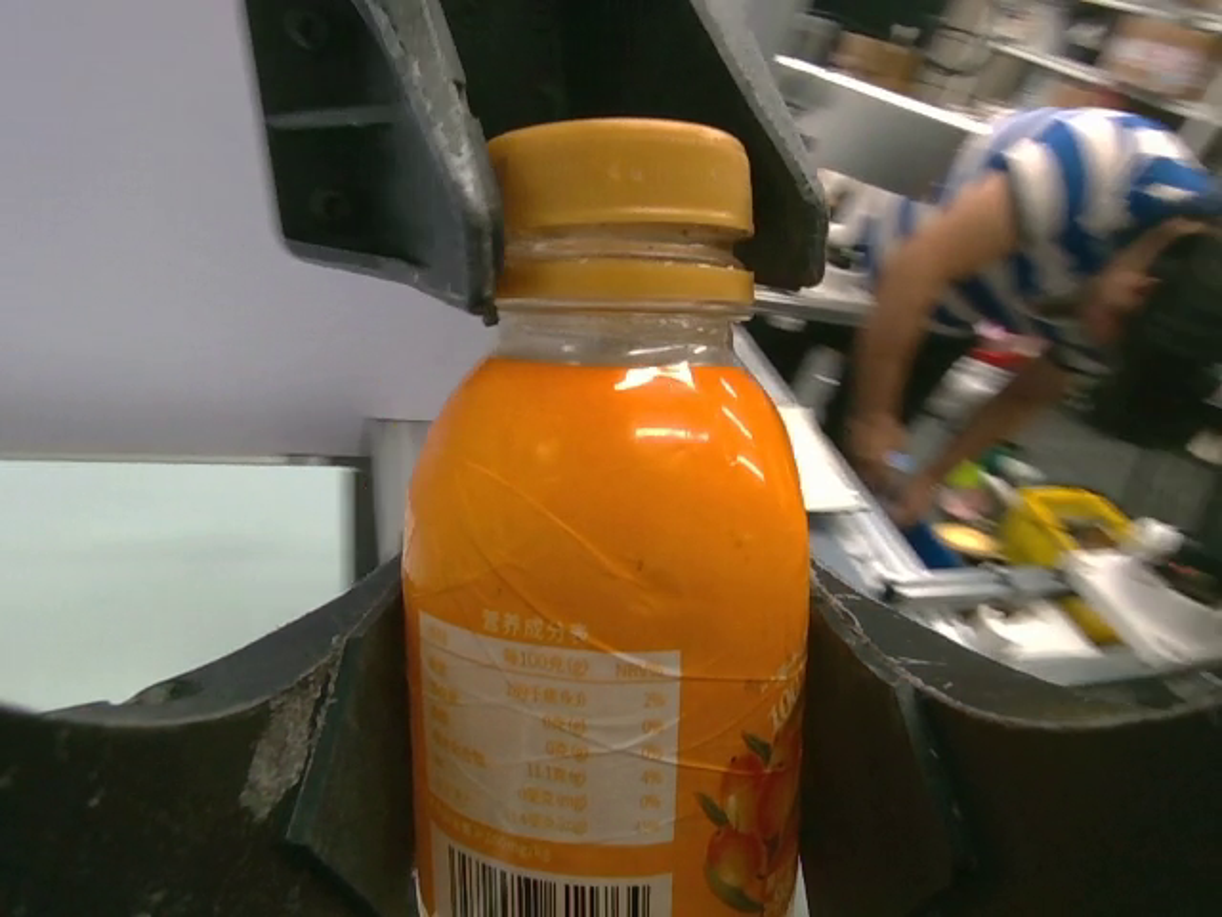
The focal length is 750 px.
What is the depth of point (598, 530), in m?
0.089
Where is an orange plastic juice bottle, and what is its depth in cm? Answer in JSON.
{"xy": [608, 564], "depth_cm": 8.8}
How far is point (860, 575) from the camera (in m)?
0.814
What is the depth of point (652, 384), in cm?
9.6
